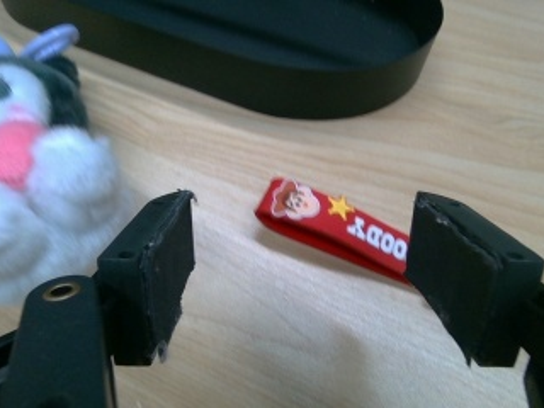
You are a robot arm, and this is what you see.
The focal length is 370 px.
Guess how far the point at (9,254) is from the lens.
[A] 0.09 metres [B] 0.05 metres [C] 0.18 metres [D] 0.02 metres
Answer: A
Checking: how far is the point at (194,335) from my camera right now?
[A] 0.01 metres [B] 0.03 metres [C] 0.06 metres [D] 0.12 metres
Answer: D
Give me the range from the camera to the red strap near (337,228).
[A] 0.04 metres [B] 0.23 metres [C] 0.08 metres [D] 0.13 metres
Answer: D
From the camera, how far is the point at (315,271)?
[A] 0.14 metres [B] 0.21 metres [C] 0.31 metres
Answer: A
